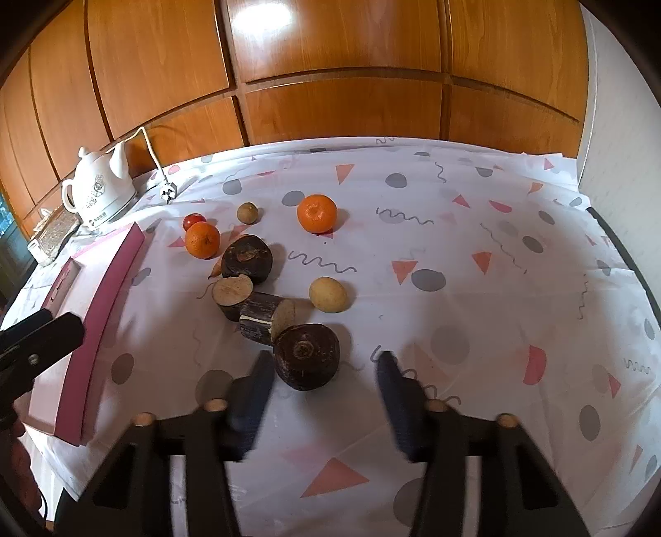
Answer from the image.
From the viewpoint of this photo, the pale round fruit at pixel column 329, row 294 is 18.1 centimetres away.
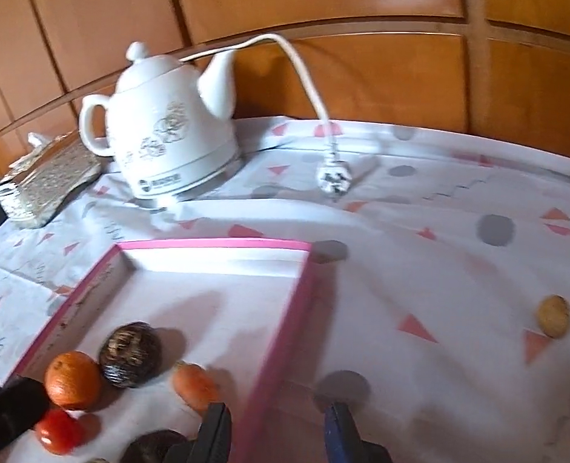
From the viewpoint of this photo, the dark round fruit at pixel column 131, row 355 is 20.4 centimetres away.
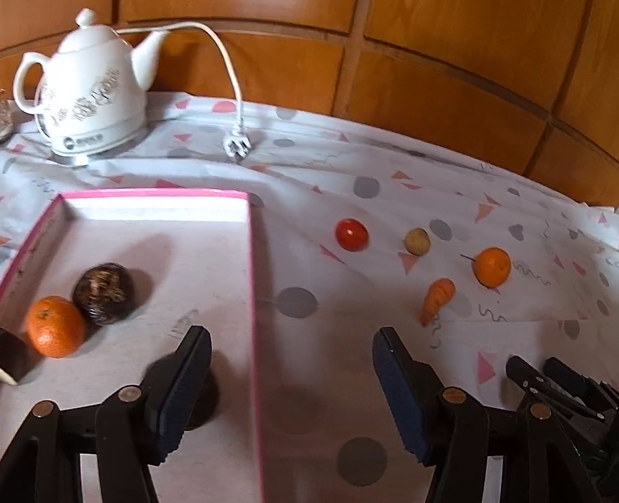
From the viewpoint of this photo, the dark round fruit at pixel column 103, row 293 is 16.8 centimetres away.
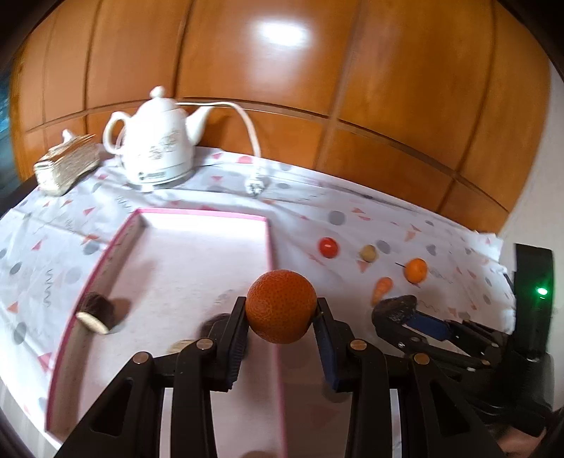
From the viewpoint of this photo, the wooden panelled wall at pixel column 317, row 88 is 36.7 centimetres away.
